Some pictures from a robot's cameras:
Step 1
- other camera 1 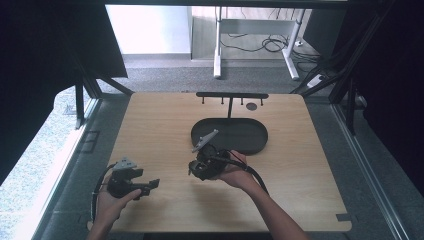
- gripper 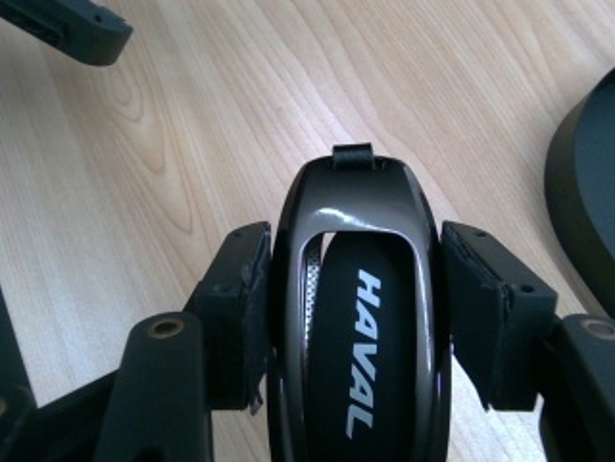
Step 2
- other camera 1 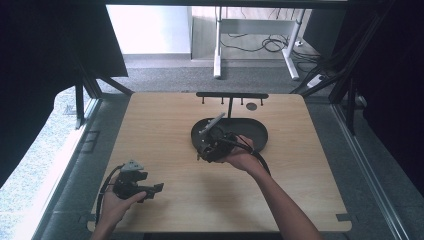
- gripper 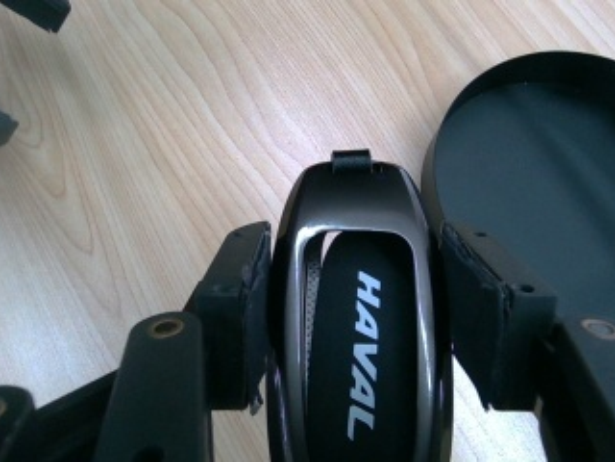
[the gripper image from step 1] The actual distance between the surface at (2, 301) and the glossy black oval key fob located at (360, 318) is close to 23 centimetres.
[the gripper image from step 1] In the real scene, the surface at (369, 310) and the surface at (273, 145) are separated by 17 centimetres, point to point.
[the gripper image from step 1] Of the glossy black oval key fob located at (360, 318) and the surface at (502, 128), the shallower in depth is the glossy black oval key fob located at (360, 318).
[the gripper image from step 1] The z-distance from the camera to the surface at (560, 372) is 6 centimetres.
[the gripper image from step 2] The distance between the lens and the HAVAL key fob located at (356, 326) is 9 centimetres.
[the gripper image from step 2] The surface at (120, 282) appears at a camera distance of 23 centimetres.
